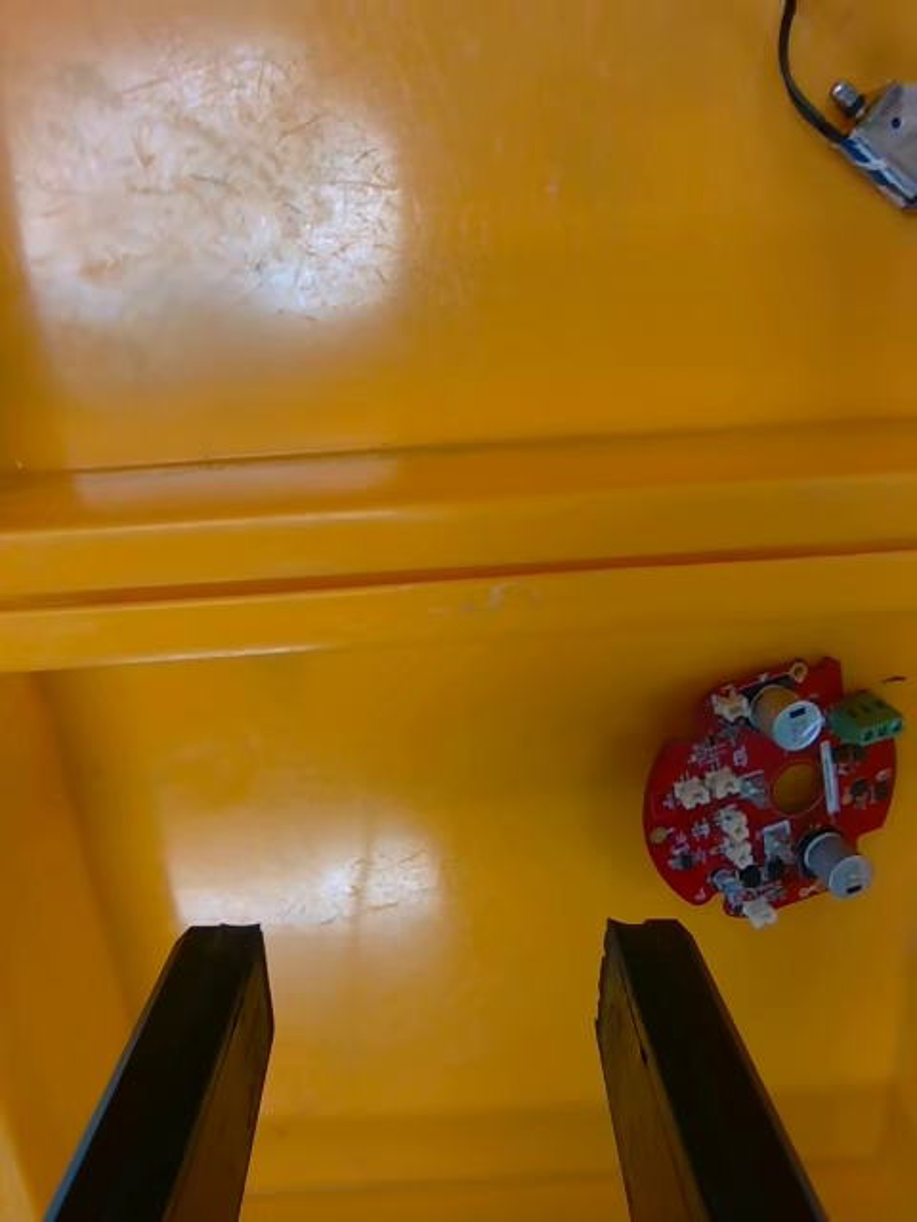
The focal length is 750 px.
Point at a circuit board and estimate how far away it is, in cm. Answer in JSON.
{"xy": [730, 804], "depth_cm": 24.7}
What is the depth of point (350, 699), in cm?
24.8
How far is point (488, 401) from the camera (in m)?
0.221
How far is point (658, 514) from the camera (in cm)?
16.7
